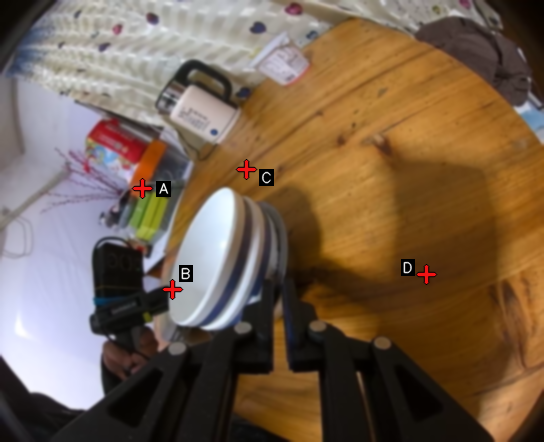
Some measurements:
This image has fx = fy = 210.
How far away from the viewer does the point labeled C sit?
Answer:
0.335 metres
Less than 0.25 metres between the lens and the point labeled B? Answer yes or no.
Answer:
yes
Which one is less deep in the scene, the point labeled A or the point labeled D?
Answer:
the point labeled D
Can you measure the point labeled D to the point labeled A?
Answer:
0.952 metres
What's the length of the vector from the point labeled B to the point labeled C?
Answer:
0.233 metres
